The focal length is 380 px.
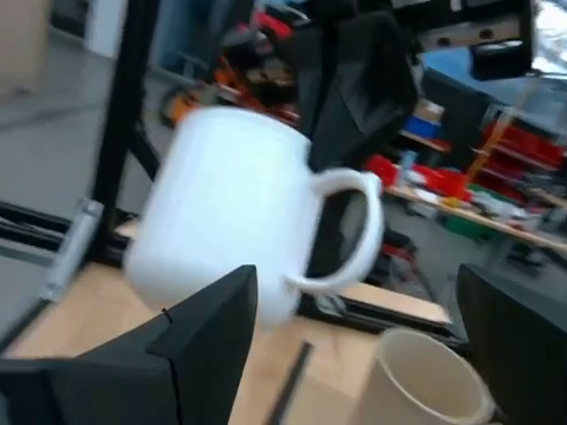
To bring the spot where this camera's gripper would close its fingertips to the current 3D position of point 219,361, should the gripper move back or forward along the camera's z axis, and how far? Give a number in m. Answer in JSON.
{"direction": "back", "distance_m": 0.029}

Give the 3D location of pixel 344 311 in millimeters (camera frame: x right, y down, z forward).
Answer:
(115, 185, 709)

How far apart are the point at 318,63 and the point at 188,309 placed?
0.159m

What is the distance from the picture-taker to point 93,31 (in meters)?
5.008

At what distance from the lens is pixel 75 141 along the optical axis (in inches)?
127.04

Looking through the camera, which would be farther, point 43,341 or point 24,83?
point 24,83

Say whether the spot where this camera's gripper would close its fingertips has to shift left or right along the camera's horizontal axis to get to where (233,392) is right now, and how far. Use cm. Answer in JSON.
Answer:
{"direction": "left", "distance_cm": 3.2}

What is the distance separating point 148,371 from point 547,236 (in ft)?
10.393

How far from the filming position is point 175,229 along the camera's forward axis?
15.6 cm

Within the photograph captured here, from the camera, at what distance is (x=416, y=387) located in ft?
0.913

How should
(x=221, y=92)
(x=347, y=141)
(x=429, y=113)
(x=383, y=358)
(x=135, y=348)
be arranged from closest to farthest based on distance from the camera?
(x=135, y=348) < (x=347, y=141) < (x=383, y=358) < (x=221, y=92) < (x=429, y=113)

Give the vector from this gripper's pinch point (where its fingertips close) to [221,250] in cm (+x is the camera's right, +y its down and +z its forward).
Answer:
(-4.5, -0.4, 4.7)

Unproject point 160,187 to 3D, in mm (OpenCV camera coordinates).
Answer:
(-53, -11, 170)

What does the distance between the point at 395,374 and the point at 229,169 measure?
0.682ft

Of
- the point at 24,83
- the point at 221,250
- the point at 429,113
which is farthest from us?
the point at 429,113

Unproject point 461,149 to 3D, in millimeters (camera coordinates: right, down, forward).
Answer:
(2034, -724, 4189)

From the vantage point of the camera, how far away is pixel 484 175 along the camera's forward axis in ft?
13.996

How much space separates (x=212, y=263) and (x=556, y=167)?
511.4 cm

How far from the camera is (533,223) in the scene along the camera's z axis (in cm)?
257.0

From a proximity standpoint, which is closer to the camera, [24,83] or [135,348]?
[135,348]

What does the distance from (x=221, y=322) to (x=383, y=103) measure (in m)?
0.158

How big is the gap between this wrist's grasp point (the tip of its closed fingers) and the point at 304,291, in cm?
6.1

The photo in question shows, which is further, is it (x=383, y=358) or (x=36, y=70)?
(x=36, y=70)

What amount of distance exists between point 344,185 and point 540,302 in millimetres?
108

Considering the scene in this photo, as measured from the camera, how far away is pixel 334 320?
69.3 cm

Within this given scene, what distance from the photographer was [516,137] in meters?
4.228

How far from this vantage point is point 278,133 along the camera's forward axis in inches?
6.95
